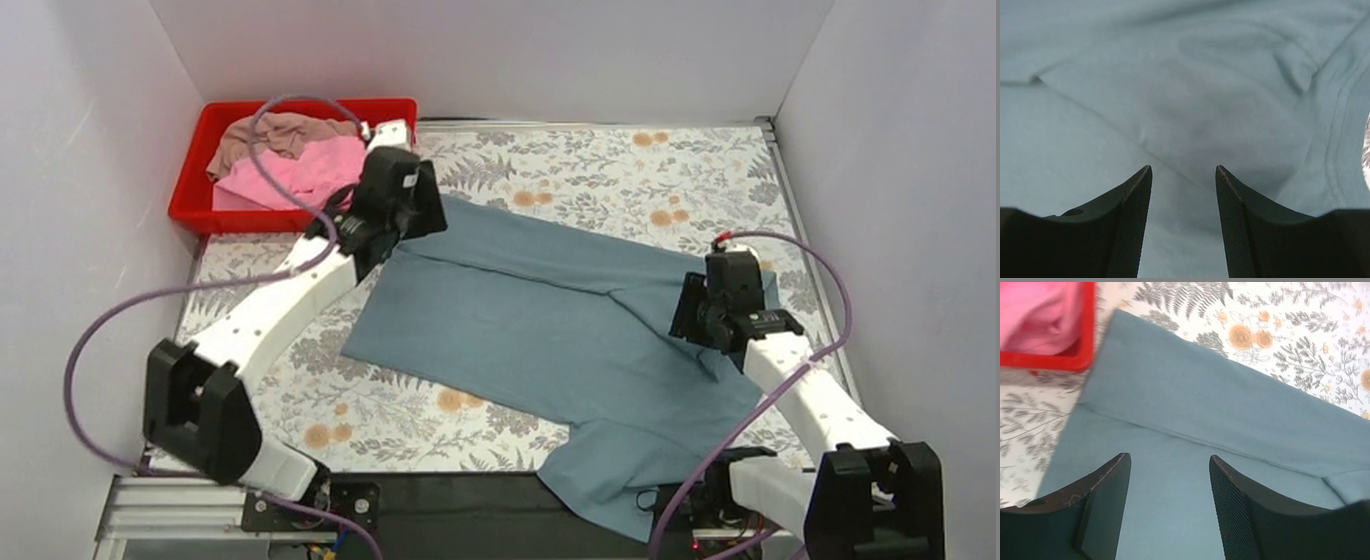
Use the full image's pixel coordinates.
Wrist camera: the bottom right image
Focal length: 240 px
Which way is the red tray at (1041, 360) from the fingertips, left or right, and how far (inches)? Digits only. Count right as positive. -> -5.0
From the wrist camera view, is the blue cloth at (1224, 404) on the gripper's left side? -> no
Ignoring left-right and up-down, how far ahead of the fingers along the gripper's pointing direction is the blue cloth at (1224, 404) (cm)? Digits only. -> 18.0
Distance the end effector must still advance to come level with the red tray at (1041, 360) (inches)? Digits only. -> 4.7
